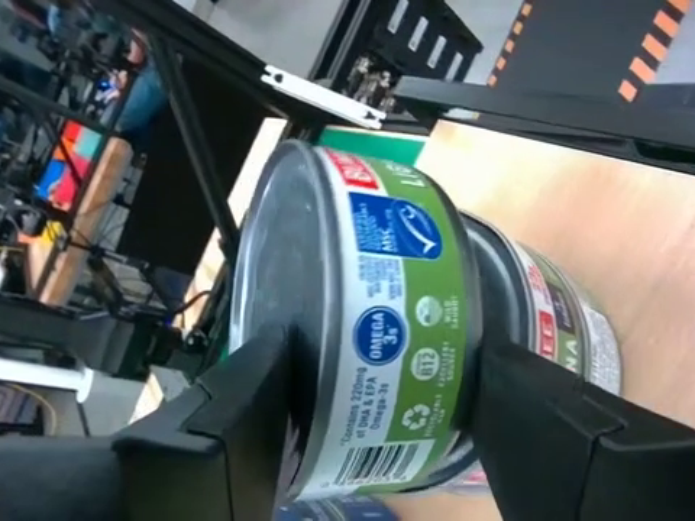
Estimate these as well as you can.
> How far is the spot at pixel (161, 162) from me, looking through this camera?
69.2 inches
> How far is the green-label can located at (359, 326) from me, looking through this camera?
3.3 inches
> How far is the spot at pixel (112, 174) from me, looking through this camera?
66.0 inches
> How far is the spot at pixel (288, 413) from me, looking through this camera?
3.7 inches
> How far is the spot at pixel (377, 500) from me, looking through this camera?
7.7 inches
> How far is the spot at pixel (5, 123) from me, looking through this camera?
107.2 inches
